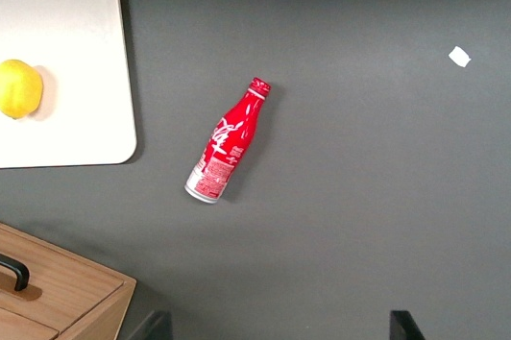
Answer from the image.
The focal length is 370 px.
From the middle of the image, which direction, right or left, should a sideways sweep go so that it meets the tray located at (58, 22) on its way to the border?
(a) right (b) left
(b) left
Does nudging the lemon on its right side, as the camera sees it, move it farther or closer, relative to the bottle located at (232, 134)?
(a) farther (b) closer
(a) farther
If someone meant to list the lemon and the bottle located at (232, 134) from left to right but mistakenly went right to left, which would they name first, the lemon or the bottle located at (232, 134)?
(a) the bottle (b) the lemon
(a) the bottle
If a printer prints this photo starting from its top edge, which of the lemon or the bottle located at (232, 134) gets printed first?
(a) the lemon (b) the bottle
(a) the lemon
